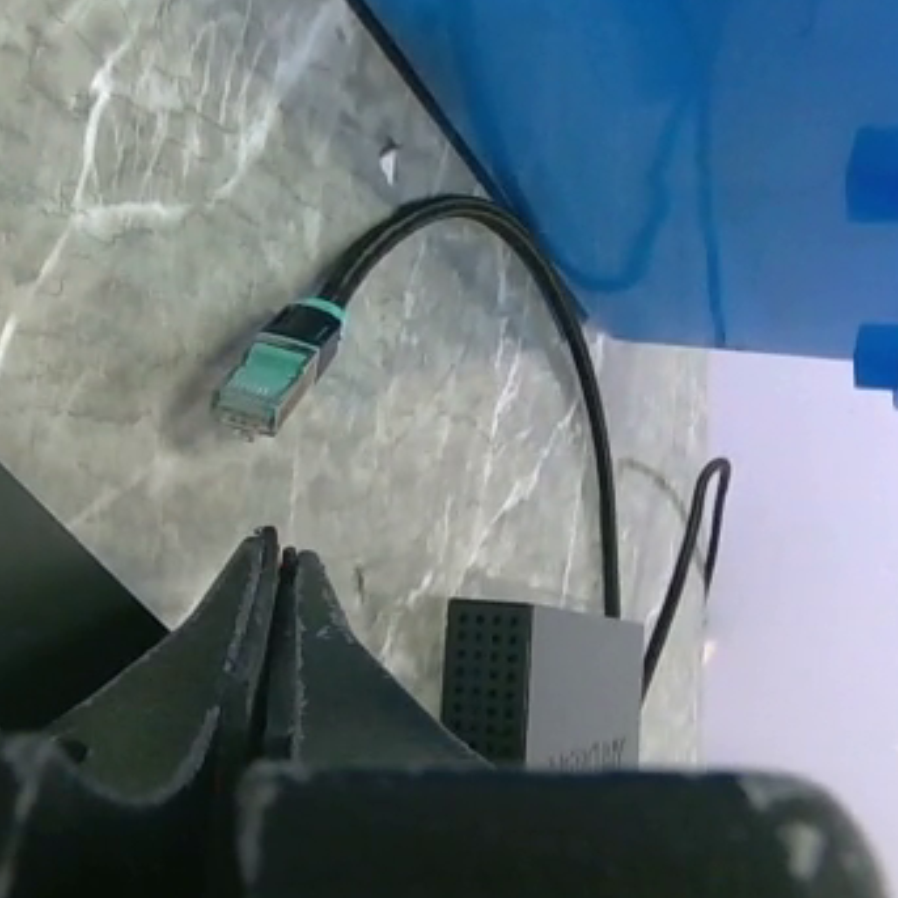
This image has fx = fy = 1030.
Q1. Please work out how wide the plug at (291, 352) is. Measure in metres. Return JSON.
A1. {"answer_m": 0.013}

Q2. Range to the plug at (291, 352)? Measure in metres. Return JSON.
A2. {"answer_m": 0.184}

